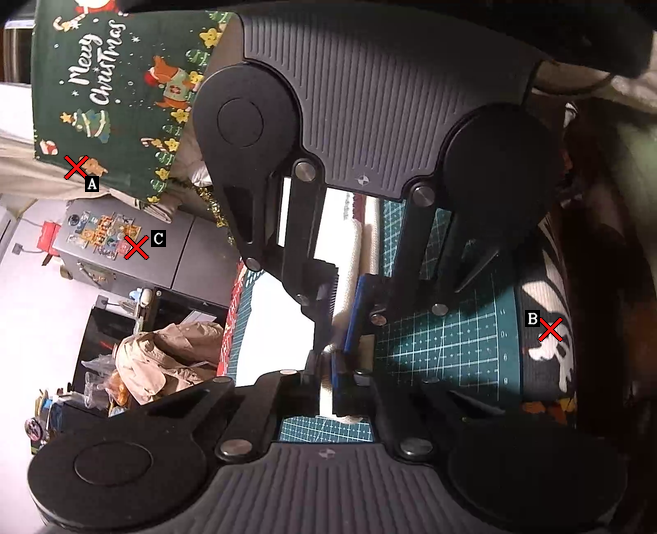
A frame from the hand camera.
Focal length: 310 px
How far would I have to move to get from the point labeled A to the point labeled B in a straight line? 1879 mm
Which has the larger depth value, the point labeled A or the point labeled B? the point labeled A
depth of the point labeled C 1467 mm
